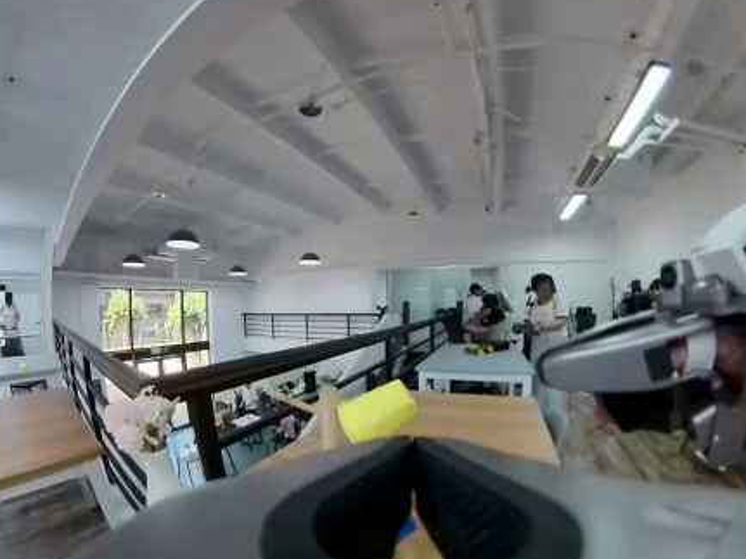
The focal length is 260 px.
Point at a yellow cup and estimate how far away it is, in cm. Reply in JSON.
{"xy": [378, 414], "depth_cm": 28.5}
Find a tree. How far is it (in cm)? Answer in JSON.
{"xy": [194, 300], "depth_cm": 639.6}
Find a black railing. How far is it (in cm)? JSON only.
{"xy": [314, 327], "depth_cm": 701.5}
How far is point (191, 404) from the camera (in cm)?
60.2
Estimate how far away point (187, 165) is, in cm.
328.5
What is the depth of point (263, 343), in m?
7.354
